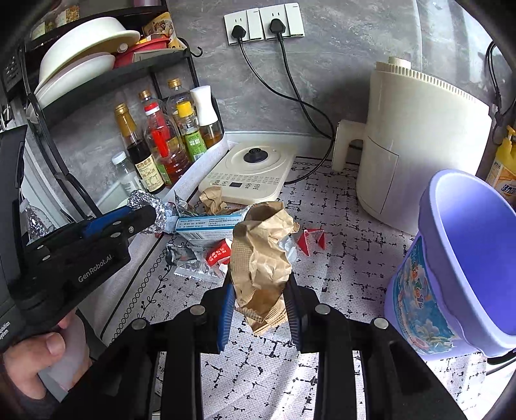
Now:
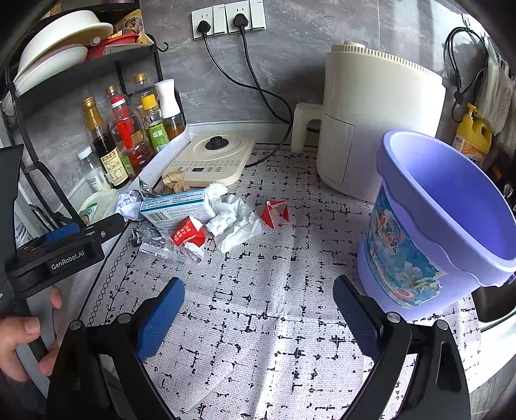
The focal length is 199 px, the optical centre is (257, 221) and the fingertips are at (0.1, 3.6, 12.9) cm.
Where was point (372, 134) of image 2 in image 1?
[414, 164]
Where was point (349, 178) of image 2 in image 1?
[388, 208]
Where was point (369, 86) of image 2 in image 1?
[415, 113]
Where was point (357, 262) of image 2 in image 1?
[385, 299]
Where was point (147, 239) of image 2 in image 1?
[182, 261]
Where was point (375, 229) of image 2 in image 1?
[407, 278]
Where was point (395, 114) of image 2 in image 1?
[439, 144]
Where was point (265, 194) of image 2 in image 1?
[303, 216]
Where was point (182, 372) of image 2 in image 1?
[204, 385]
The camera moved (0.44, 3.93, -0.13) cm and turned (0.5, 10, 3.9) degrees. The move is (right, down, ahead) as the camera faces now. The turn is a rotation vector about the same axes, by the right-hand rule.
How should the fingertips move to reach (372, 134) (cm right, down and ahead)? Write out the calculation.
Match in image 1: (414, 164)
Lens distortion: too large to triangulate
Depth by eye: about 22.6 cm
Right of the camera: about 16.2 cm
Down from the camera: about -12.3 cm
Offset = (right, down, depth) - fingertips = (16.2, -12.3, 22.6) - (0.1, 3.6, 12.9) = (16.1, -15.9, 9.7) cm
Would closing now pinch that exact spot? no
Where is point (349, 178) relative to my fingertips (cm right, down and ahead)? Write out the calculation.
Match in image 1: (388, 208)
Lens distortion: large, but it mostly cancels out here
Without the rotation = (388, 208) rotated by (-0.5, -10, -3.9) degrees = (342, 204)
Parallax in y = 204 - 178 = 26 px
Pixels from centre = 204 - 221 = -17 px
Depth = (focal length * move down - pixels from centre * move ahead) / parallax = (199 * 3.93 - (-17) * (-0.13)) / 26 = (782.07 - 2.21) / 26 = 779.86 / 26 = 30.0 cm
Right of the camera: about 15.3 cm
Down from the camera: about -7.2 cm
Offset = (right, down, depth) - fingertips = (15.3, -7.2, 30.0) - (0.1, 3.6, 12.9) = (15.2, -10.8, 17.1) cm
Would closing now pinch that exact spot? no
